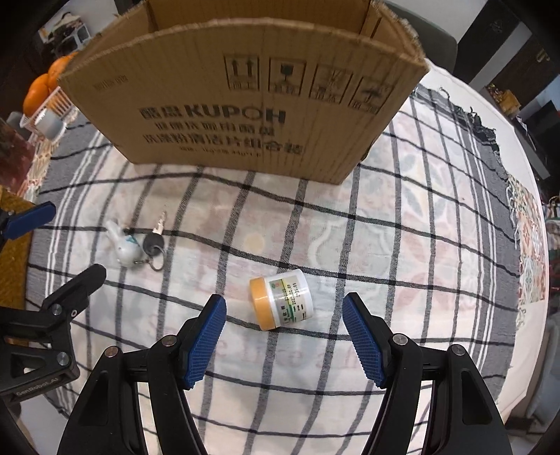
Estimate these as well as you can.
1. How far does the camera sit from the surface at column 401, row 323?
18.2 centimetres.
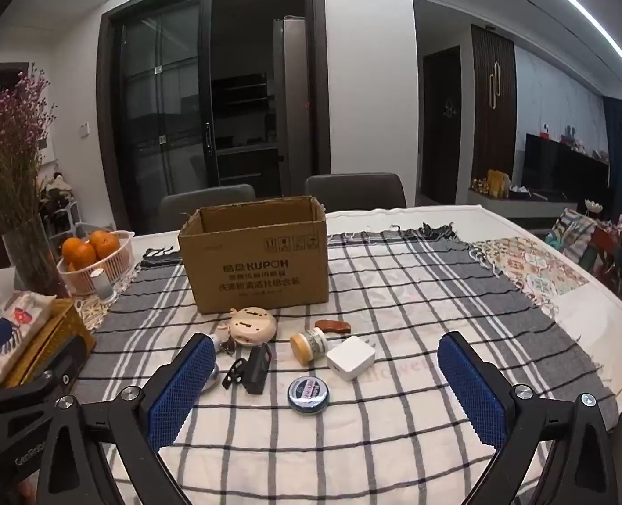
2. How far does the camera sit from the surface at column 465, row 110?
238.1 centimetres.
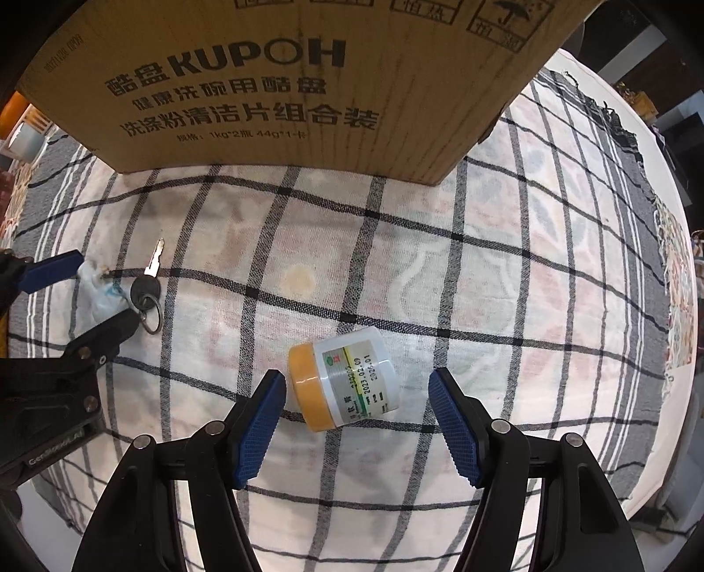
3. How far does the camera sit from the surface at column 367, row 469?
13.4 centimetres.
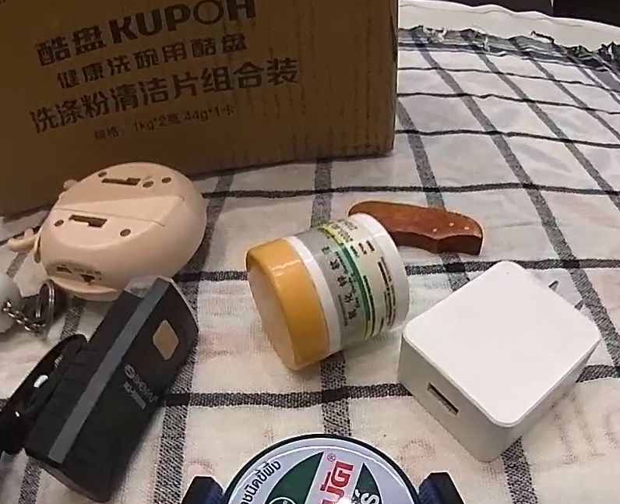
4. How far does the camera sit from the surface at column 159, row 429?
14.0 centimetres.
